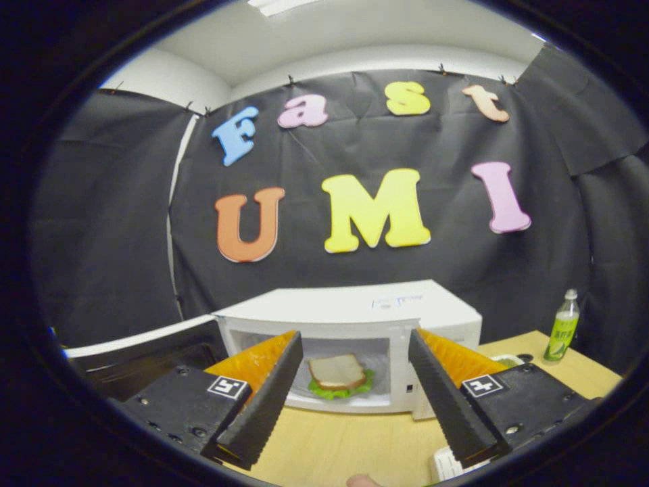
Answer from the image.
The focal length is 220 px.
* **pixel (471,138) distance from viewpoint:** 0.608 m.
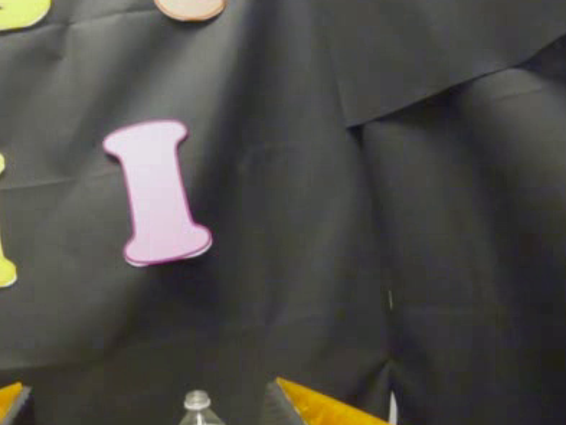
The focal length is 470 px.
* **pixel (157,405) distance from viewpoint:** 0.799 m.
